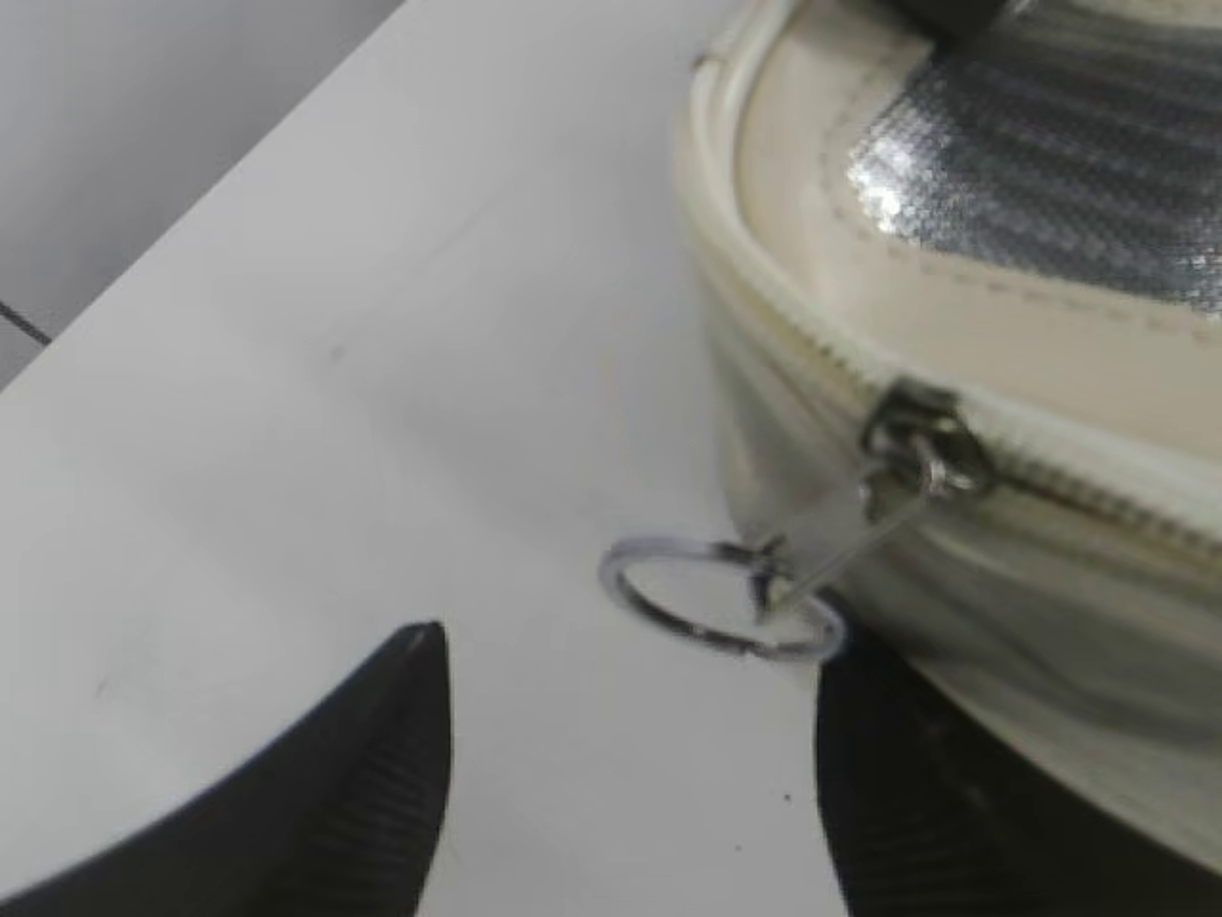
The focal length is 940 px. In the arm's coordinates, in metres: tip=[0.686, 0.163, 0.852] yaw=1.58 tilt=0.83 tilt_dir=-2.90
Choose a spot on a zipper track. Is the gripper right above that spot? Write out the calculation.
Zipper track: at (993, 430)
Where the gripper would land: (731, 772)
Offset right in the picture ≈ 0.041 m
Offset up in the picture ≈ 0.017 m
Picture right, in the arm's axes = (cos(yaw), sin(yaw)) = (cos(1.58), sin(1.58)) = (-0.009, 1.000)
Picture up, in the arm's axes = (-sin(yaw), cos(yaw)) = (-1.000, -0.009)
Move = offset right · picture right + offset up · picture up = 0.041 · (-0.009, 1.000) + 0.017 · (-1.000, -0.009) = (-0.017, 0.041) m
Goal = tip + move = (0.686, 0.163) + (-0.017, 0.041) = (0.669, 0.204) m
Distance to move = √((-0.017)² + 0.041²) = 0.044 m
Lined up (within 0.02 m)? 0.044 ≥ 0.02, so no
